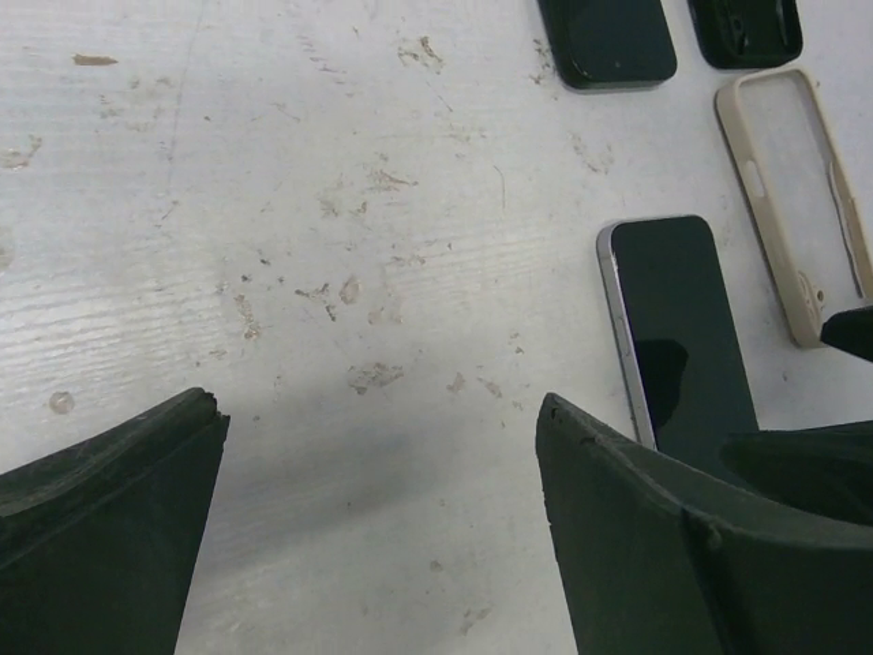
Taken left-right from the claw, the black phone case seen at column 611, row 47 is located 10 centimetres to the right.
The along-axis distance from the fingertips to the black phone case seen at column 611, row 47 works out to 20 centimetres.
